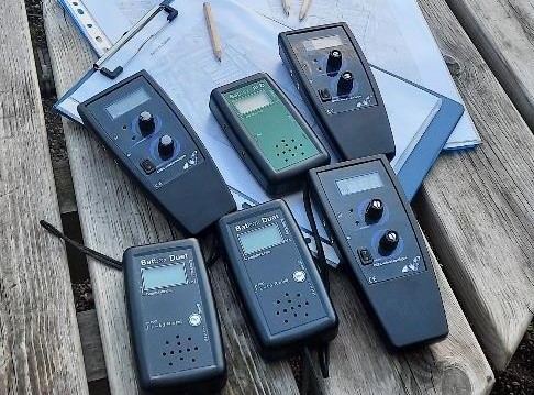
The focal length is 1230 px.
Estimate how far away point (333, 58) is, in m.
1.15
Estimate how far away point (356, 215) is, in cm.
106.0
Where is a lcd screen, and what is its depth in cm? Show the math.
Position in the image: (359, 184)
Edge pixels: (337, 187), (381, 179)
Apparent size = sqrt((381 - 337)**2 + (187 - 179)**2) = 45 px
Physical size ~ 3.9 cm
Depth = focal length * physical size / apparent size = 1230 * 3.9 / 45 = 106.6 cm
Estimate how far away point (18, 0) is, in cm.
121.2
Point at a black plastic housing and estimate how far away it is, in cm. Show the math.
Position in the image: (390, 272)
Edge pixels: (337, 164), (427, 342)
Apparent size = sqrt((427 - 337)**2 + (342 - 164)**2) = 199 px
Physical size ~ 16.9 cm
Depth = focal length * physical size / apparent size = 1230 * 16.9 / 199 = 104.5 cm
